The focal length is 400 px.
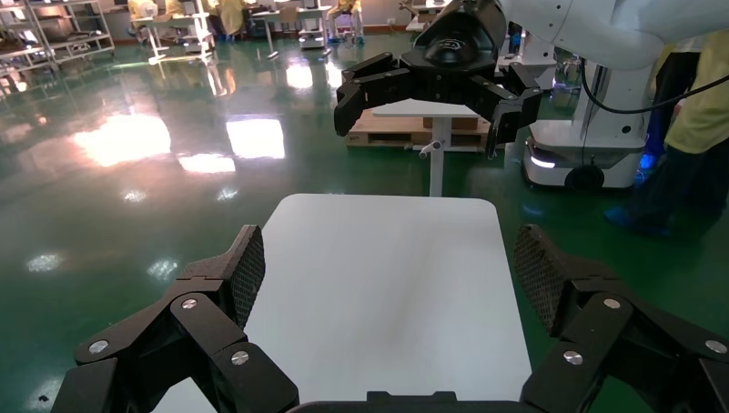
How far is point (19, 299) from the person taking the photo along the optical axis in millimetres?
1901

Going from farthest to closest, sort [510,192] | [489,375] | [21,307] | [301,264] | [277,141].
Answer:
1. [277,141]
2. [510,192]
3. [21,307]
4. [301,264]
5. [489,375]

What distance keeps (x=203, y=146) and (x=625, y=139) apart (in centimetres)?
299.3

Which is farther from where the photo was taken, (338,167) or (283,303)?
(338,167)

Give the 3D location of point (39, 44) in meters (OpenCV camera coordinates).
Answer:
(-4.512, -2.257, 5.419)

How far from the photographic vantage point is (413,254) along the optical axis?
77.1cm

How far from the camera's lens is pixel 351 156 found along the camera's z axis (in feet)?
10.557

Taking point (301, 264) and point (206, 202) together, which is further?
point (206, 202)

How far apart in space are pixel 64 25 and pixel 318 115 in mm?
4636

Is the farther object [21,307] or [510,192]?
[510,192]

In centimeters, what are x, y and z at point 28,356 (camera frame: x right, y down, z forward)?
(-144.4, 64.4, 164.8)

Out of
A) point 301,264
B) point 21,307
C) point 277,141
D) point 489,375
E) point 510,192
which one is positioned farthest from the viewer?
point 277,141

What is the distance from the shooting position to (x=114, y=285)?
199.2 centimetres

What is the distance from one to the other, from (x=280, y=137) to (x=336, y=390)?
3.127 meters

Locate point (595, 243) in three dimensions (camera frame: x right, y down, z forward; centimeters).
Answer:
(113.9, 18.3, 195.8)

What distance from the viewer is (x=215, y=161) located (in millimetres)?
3078

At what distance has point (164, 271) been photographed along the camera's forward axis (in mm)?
2083

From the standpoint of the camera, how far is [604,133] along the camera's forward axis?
2216mm

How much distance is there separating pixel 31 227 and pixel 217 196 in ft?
3.598

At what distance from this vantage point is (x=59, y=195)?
2651 mm

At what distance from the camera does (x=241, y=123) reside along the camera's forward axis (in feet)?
12.133

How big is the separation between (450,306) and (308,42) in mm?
5983

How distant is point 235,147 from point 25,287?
1.728 meters
